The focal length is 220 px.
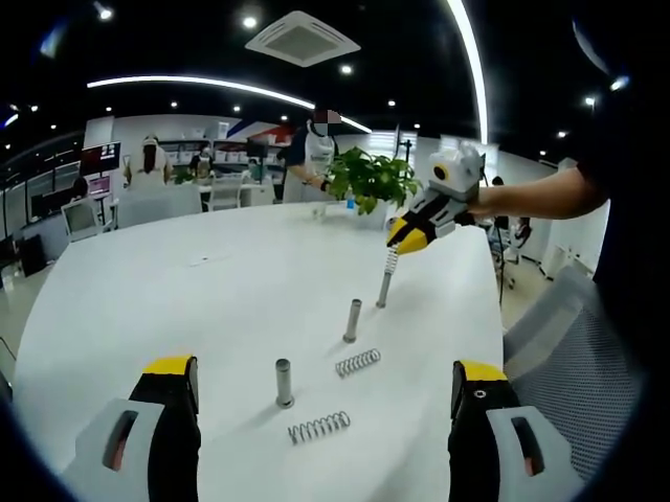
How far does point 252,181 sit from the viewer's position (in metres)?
3.59

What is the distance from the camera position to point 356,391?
0.19 meters

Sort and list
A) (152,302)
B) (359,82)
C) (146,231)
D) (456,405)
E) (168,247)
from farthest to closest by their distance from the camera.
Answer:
(359,82) > (146,231) > (168,247) > (152,302) > (456,405)

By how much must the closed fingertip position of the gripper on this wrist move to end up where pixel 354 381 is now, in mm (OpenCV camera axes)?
(21, 70, 92)

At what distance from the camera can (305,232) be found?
74.4 cm

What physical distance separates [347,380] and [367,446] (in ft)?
0.26

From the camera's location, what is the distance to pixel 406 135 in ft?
14.86

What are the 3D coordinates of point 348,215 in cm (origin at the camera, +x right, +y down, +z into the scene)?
(8.6, -22.3, 113.4)

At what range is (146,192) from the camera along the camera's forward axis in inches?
31.80

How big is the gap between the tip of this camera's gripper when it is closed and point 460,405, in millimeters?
71

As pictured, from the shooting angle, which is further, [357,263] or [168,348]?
[357,263]

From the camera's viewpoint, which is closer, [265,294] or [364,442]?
[364,442]

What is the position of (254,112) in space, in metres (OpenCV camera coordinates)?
(-1.874, -3.595, 4.334)

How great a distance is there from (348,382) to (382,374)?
1.60 inches

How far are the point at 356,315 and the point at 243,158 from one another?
5.34 metres

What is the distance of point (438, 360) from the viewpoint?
0.777 feet

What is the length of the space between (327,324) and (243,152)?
535.9 cm

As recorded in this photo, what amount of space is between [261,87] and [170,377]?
449.6 centimetres

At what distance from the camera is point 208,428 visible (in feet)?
0.42

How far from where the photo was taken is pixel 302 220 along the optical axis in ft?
3.03

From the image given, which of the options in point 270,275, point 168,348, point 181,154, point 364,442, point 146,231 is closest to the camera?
point 364,442

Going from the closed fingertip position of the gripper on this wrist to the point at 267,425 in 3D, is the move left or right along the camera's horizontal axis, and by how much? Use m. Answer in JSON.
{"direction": "left", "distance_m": 0.059}

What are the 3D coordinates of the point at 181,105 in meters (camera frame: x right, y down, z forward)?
(-3.208, -3.301, 3.049)

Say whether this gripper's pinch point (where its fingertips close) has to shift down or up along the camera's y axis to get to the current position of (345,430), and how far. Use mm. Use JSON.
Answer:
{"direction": "down", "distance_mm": 91}

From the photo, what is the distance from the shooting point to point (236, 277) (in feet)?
1.29

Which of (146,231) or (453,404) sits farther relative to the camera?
(146,231)

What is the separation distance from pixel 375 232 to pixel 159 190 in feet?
3.60
